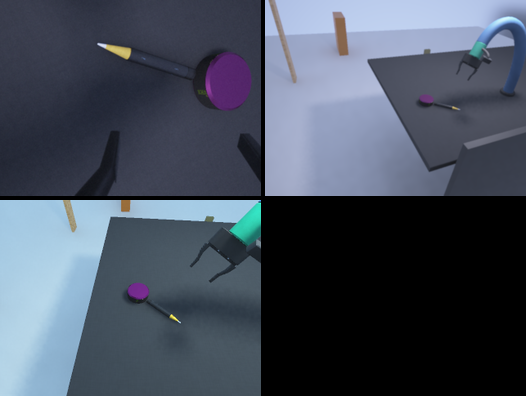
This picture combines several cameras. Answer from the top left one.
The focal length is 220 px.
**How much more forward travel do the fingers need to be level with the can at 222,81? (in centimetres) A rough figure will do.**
19 centimetres.

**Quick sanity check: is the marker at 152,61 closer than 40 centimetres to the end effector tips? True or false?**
True.

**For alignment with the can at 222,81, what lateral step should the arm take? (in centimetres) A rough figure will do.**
10 centimetres right.

